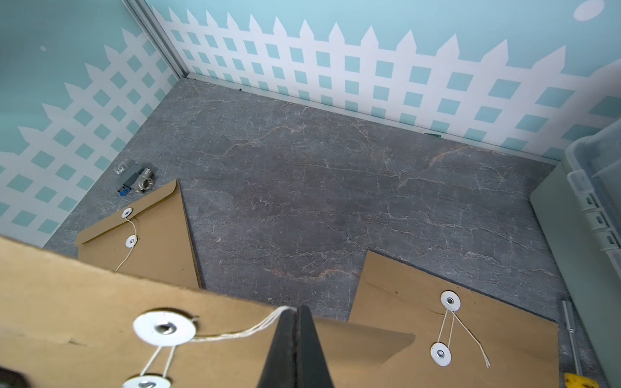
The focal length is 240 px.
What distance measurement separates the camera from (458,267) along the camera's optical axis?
37.4cm

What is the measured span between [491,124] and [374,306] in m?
0.357

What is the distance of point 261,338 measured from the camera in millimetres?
110

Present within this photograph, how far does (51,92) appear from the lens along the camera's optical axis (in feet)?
1.555

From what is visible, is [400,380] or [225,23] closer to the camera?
[400,380]

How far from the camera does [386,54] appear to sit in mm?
423

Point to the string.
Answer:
(247, 332)

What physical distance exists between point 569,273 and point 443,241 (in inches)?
5.46

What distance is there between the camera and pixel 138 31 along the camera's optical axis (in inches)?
23.16

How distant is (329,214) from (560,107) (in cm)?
36.9

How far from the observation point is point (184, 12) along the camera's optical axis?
537 mm

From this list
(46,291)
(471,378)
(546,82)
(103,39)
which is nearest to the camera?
(46,291)

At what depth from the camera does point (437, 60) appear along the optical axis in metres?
0.395

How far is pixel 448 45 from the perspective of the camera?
37.2 centimetres

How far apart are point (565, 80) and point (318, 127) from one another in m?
0.372

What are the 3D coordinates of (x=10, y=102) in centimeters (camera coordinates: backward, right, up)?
(-42.6, -58.2, 16.4)

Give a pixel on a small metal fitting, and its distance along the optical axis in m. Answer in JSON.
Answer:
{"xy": [142, 182], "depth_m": 0.508}

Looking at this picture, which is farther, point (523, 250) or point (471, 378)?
point (523, 250)

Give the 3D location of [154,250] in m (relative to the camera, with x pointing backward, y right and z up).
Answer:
(-0.449, -0.304, -0.101)
